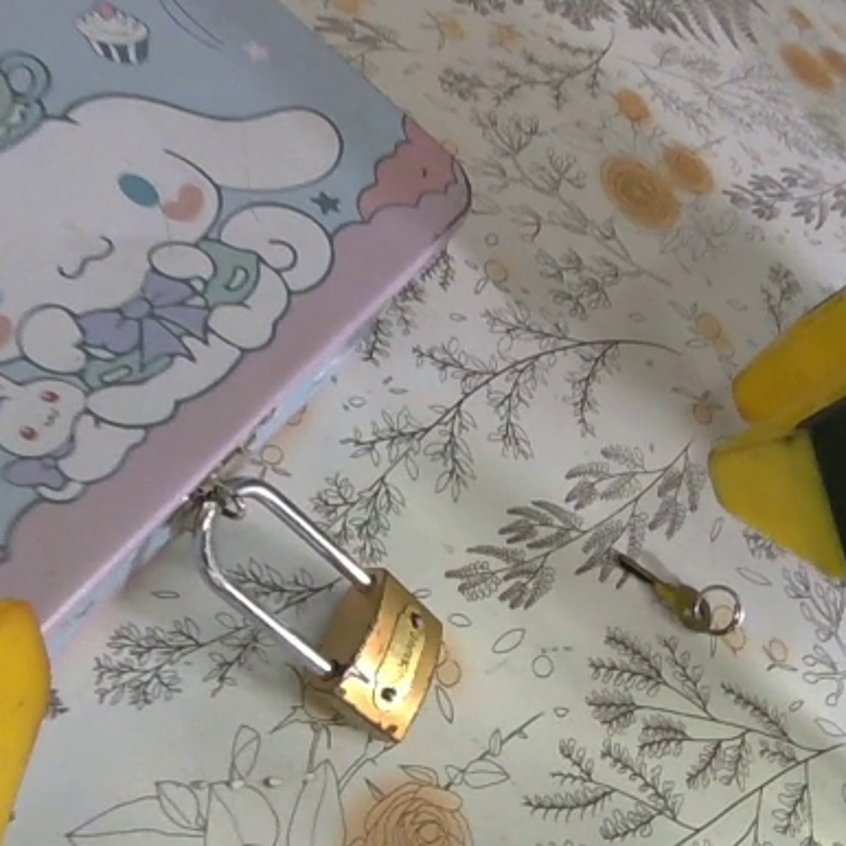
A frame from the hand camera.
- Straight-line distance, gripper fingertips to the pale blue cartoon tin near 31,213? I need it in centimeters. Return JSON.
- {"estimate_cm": 10}
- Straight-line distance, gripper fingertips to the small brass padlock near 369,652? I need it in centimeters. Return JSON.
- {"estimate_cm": 10}
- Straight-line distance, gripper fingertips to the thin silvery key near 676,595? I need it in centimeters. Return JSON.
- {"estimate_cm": 18}
